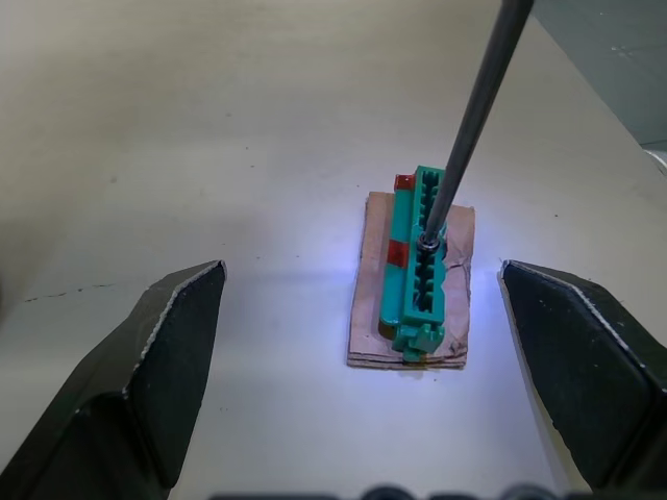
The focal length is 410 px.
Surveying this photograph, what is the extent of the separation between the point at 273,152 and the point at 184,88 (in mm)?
50

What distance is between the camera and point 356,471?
7.8 cm

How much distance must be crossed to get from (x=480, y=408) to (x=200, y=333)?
61 mm

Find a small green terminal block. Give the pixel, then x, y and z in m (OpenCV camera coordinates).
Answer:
[421, 265], at (0.020, 0.004, 0.092)

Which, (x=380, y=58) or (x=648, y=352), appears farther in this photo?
(x=380, y=58)

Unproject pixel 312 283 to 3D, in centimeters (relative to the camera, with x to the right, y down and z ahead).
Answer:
(-0.4, 1.0, 10.3)

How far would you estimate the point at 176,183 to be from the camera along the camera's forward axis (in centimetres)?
12.3

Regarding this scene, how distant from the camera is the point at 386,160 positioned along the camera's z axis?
12.6 cm

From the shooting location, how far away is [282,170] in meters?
0.125

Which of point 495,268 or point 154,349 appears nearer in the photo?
point 154,349

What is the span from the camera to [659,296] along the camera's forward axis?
9.5 centimetres

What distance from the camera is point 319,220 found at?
11.4 centimetres

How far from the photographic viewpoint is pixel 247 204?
0.385 feet

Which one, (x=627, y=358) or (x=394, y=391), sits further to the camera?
(x=394, y=391)

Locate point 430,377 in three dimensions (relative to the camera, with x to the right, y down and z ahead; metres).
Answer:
(0.022, 0.029, 0.089)

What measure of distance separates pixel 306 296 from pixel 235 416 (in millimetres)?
31

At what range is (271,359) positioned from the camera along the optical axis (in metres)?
0.091

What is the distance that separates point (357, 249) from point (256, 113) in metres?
0.065
